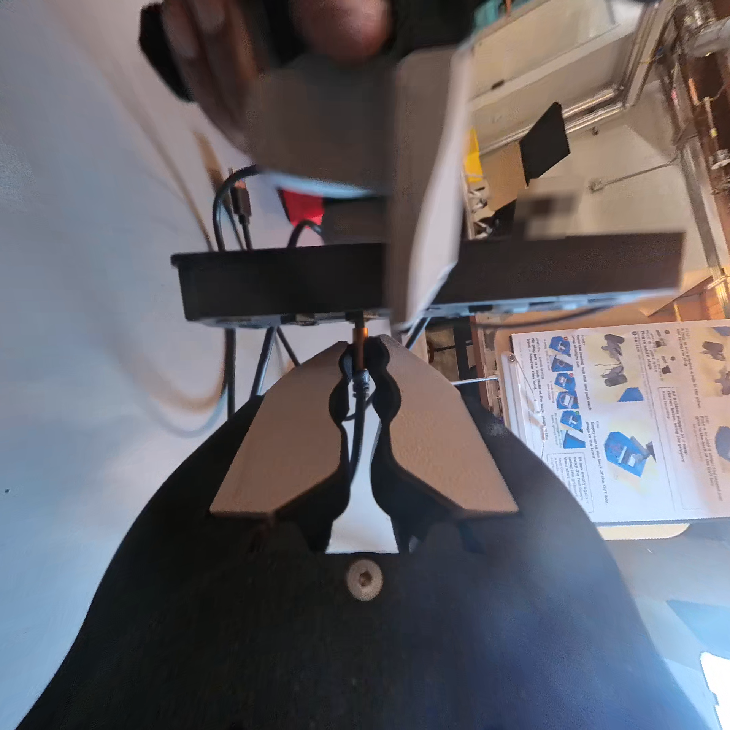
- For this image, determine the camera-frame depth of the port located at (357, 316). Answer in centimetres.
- 10.7cm
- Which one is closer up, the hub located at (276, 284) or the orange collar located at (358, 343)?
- the hub
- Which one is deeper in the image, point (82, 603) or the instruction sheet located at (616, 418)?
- the instruction sheet located at (616, 418)
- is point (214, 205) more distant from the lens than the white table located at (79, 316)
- yep
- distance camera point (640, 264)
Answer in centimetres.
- 10.2cm
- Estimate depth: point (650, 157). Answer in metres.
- 3.753m
